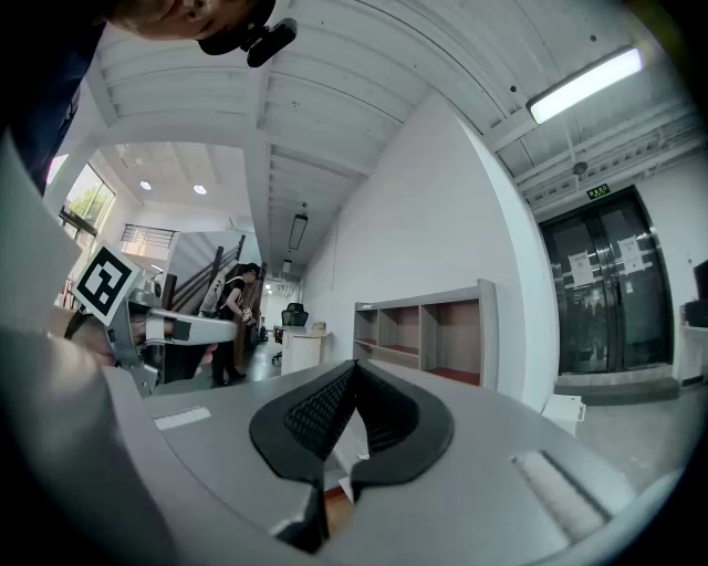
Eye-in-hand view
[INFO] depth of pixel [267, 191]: 1.959 m
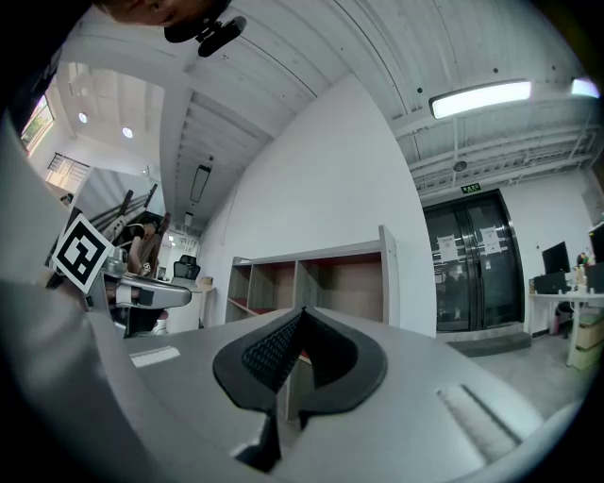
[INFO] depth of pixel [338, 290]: 0.437 m
